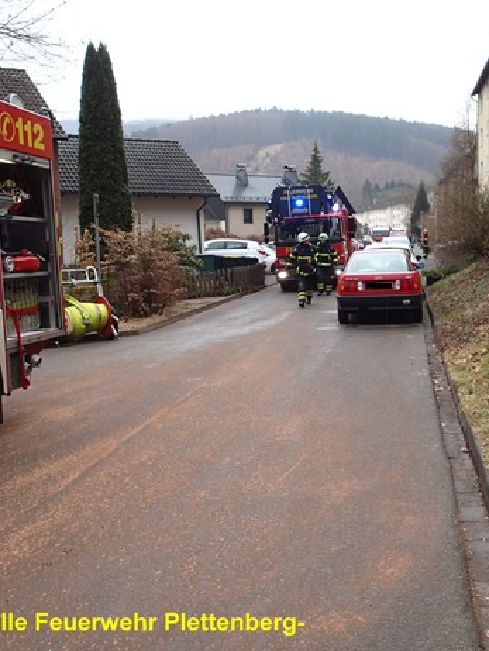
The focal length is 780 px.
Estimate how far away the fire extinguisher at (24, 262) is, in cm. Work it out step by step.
Opposite edges: (3, 262), (41, 260)
Real span ≈ 38.4 cm
Span in pixels = √((41 − 3)² + (262 − 260)²) = 38 px
Distance from the camera = focal length × real span / span in pixels = 780 × 38.4 / 38 = 788.2 cm
